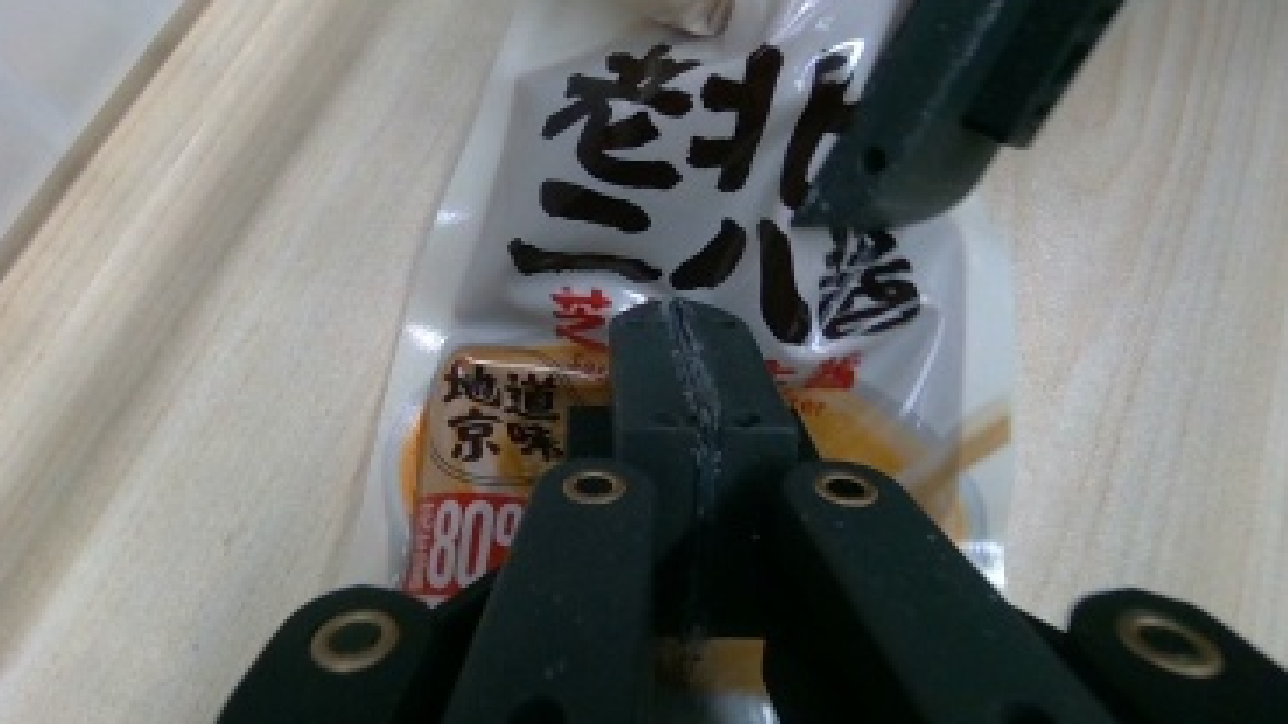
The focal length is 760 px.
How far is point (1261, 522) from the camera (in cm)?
11.2
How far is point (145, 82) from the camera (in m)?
0.125
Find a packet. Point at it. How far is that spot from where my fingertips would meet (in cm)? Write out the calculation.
Where the fingertips would meet: at (674, 362), depth ≈ 11.2 cm
Packet: at (649, 145), depth ≈ 9.1 cm
Forward = object depth − fingertip depth = 9.1 − 11.2 = -2.1 cm
Right of the fingertips ≈ -0.5 cm
Down from the fingertips ≈ -2.7 cm
Straight-line distance = √(forward² + right² + down²) = √((-2.1)² + (-0.5)² + (-2.7)²) = 3.5 cm
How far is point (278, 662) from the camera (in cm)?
5.1
